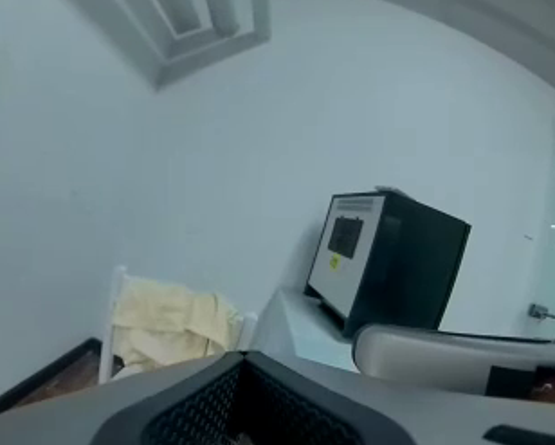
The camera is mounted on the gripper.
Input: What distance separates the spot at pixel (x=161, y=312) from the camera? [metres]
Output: 0.53
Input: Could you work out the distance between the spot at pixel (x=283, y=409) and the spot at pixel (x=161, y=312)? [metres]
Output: 0.53
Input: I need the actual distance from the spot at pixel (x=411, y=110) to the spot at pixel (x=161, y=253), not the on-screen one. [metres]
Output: 1.54
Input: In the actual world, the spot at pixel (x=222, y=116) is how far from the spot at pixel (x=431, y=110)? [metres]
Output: 1.14
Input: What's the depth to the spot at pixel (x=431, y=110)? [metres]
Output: 1.36
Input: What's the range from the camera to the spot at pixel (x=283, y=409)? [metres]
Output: 0.08
